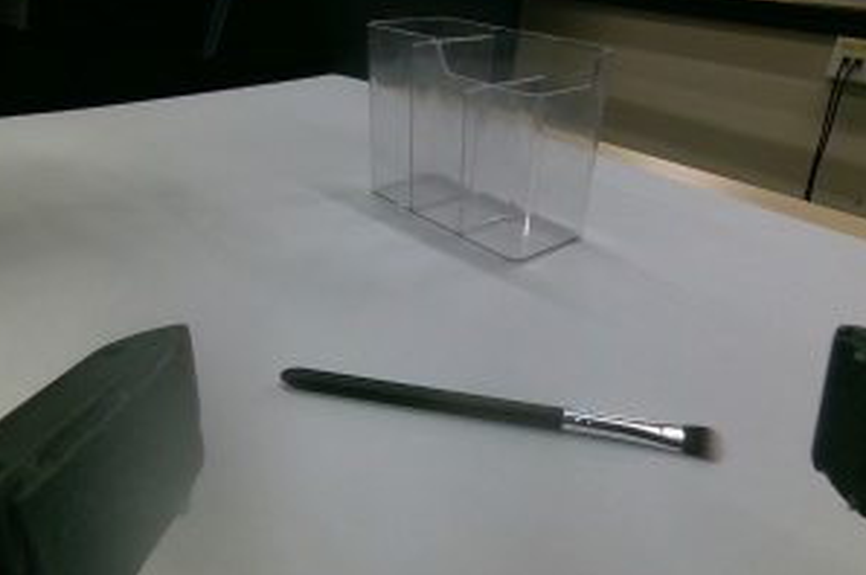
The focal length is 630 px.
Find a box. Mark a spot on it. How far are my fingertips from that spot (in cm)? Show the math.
Where the fingertips would meet: at (496, 353), depth ≈ 11.2 cm
Box: at (486, 94), depth ≈ 29.8 cm
Forward = object depth - fingertip depth = 29.8 - 11.2 = 18.6 cm
Right of the fingertips ≈ 1.1 cm
Down from the fingertips ≈ -10.9 cm
Straight-line distance = sqrt(forward^2 + right^2 + down^2) = sqrt(18.6^2 + 1.1^2 + (-10.9)^2) = 21.6 cm
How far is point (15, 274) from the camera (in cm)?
29.3
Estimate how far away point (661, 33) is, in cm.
145.1
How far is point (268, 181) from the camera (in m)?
0.407
